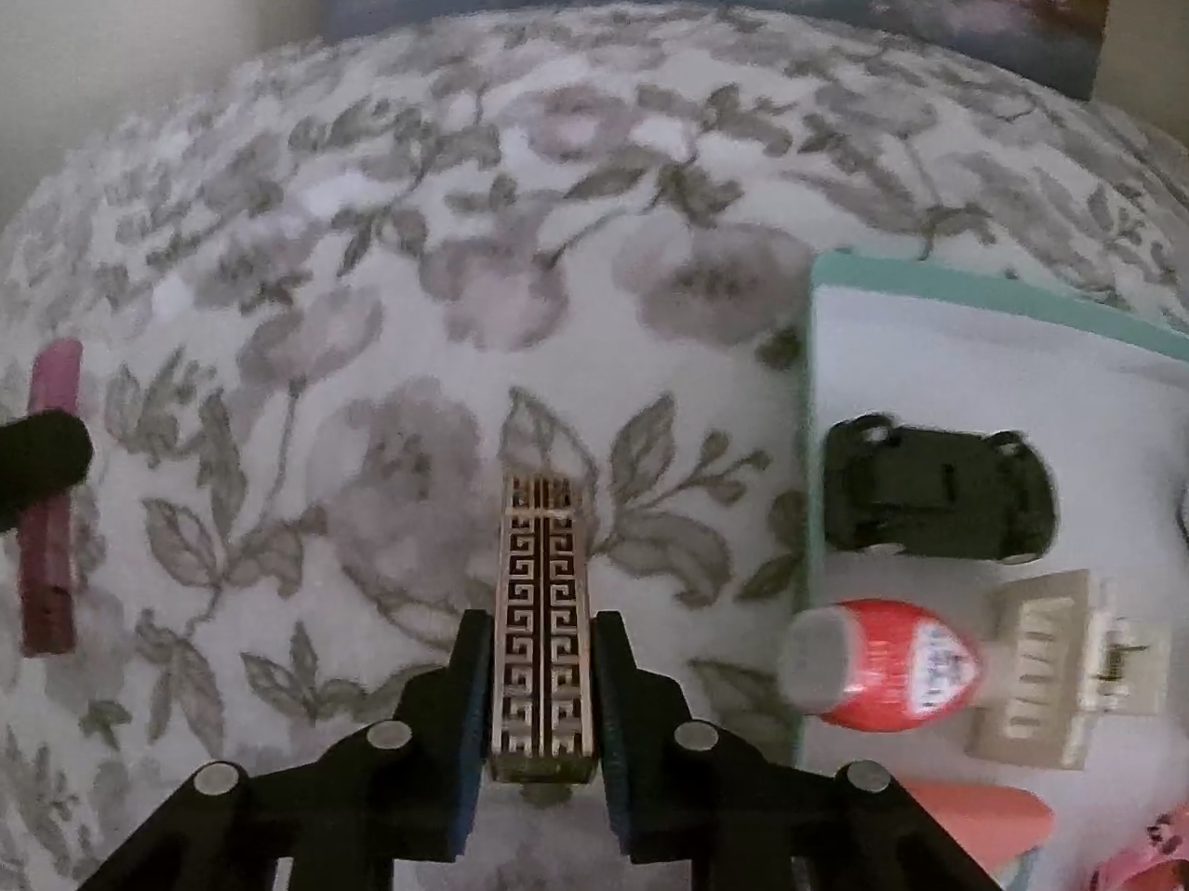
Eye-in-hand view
To put the tray at (878,342) at the patterned lighter, which way in the frame must it move? Answer with up or down. Return JSON.
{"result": "down"}

With respect to the camera, is the patterned lighter moved farther or closer when it's brought to the tray at (878,342)? Return JSON.
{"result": "farther"}

Compared to the patterned lighter, is the tray at (878,342) more to the left or to the right in this photo? Return JSON.
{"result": "right"}

